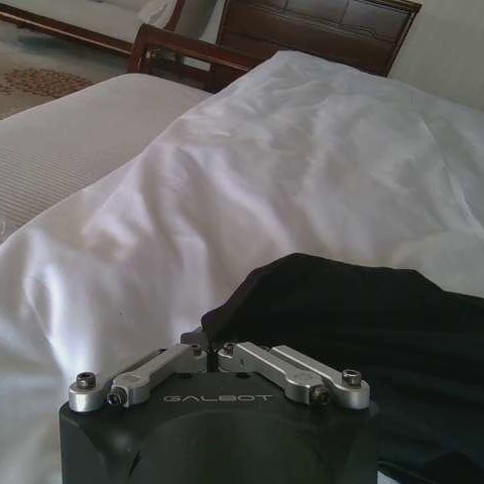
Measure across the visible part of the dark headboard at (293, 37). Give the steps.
True span ~ 112.6 cm
Opposite edges: (219, 37), (404, 37)
Span in the image = 404 - 219 = 185 px
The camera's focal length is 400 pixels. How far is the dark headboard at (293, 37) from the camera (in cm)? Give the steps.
Depth = focal length * true span / span in the image = 400 * 112.6 / 185 = 243.5 cm
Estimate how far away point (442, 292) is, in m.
0.291
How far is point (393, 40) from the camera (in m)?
2.360
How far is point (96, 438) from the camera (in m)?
0.109
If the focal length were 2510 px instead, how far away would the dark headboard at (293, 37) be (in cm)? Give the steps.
Depth = focal length * true span / span in the image = 2510 * 112.6 / 185 = 1527.7 cm
